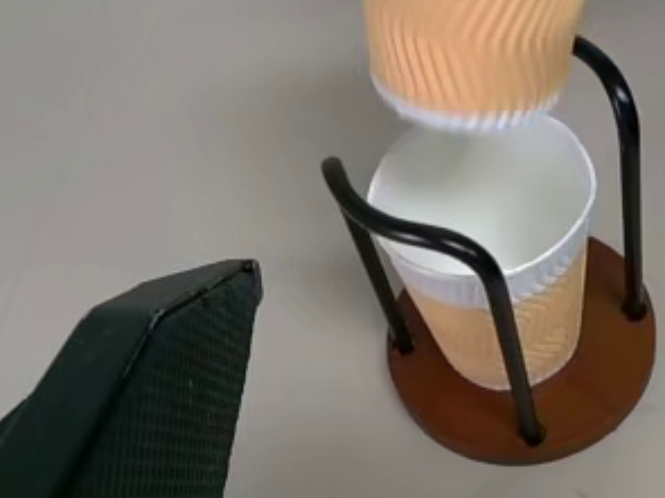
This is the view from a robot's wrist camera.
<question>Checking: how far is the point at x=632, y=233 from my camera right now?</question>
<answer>288 mm</answer>
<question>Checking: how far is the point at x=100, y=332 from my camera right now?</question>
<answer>80 mm</answer>
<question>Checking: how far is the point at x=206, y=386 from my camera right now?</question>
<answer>89 mm</answer>
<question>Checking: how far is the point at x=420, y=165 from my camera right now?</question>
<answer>284 mm</answer>
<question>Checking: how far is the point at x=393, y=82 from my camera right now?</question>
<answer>232 mm</answer>
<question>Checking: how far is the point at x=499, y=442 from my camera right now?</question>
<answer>316 mm</answer>
